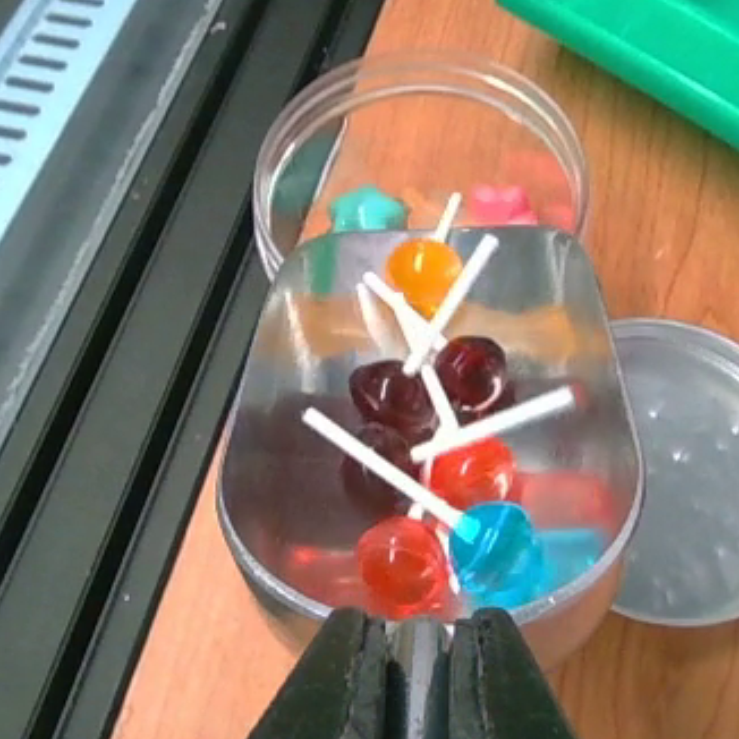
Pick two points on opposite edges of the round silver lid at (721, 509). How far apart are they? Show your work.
Real size ~ 8.0 cm
Edges: (721, 336), (721, 624)
Apparent size = 624 - 336 = 288 px
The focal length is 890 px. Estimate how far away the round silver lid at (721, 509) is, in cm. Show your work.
Distance = focal length * real size / apparent size = 890 * 8.0 / 288 = 24.7 cm
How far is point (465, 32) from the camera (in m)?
0.322
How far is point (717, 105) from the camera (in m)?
0.264
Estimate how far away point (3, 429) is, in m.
0.250
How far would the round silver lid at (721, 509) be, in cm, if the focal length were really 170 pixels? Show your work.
Distance = focal length * real size / apparent size = 170 * 8.0 / 288 = 4.7 cm
